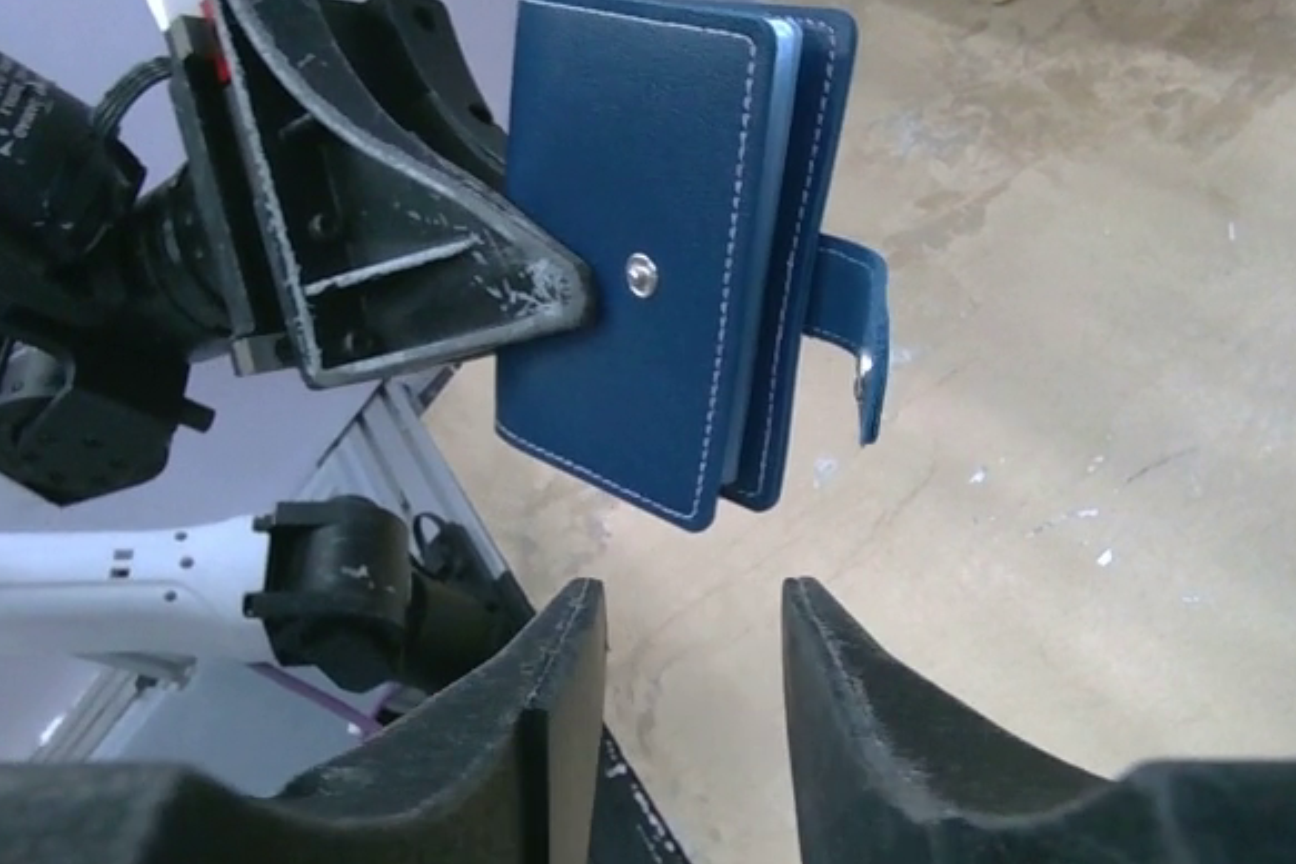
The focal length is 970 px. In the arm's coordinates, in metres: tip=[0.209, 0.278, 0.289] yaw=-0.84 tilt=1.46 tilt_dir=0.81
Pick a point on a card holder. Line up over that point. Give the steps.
Card holder: at (681, 96)
Going straight down, the gripper lands at: (1152, 856)
Gap right in the picture: about 0.010 m, after correcting for the viewing angle (in raw pixels, the point is left of the landing spot)
Gap up in the picture: about 0.093 m
Picture right, in the arm's axes = (cos(yaw), sin(yaw)) = (cos(-0.84), sin(-0.84)) = (0.667, -0.745)
Picture up, in the arm's axes = (-sin(yaw), cos(yaw)) = (0.745, 0.667)
Move = gap right * picture right + gap up * picture up = 0.010 * (0.667, -0.745) + 0.093 * (0.745, 0.667) = (0.076, 0.055) m
New position = tip + move = (0.209, 0.278) + (0.076, 0.055) = (0.285, 0.333) m
Length of the move = sqrt(0.076^2 + 0.055^2) = 0.094 m
Lined up already (within 0.02 m)? 0.094 >= 0.02, so no
